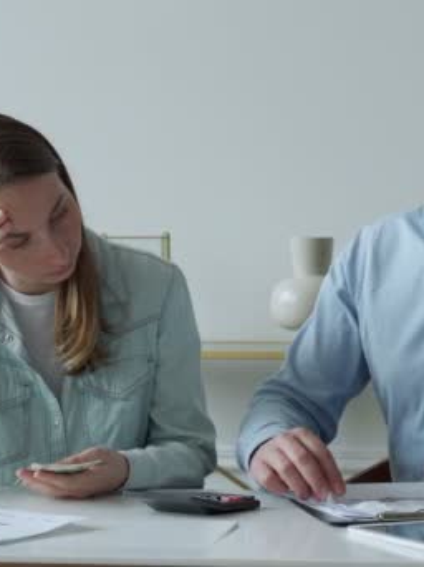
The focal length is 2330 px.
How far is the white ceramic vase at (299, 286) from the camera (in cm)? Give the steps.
Opposite edges: (319, 236), (284, 329)
True span: about 18.5 cm
Span in the image = sqrt((319 - 284)^2 + (329 - 236)^2) = 99 px
Distance from the camera = focal length * true span / span in the image = 2330 * 18.5 / 99 = 435.4 cm
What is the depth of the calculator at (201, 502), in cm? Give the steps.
Opposite edges: (145, 502), (260, 502)
True span: about 13.8 cm
Span in the image = 260 - 145 = 115 px
Distance from the camera = focal length * true span / span in the image = 2330 * 13.8 / 115 = 279.6 cm
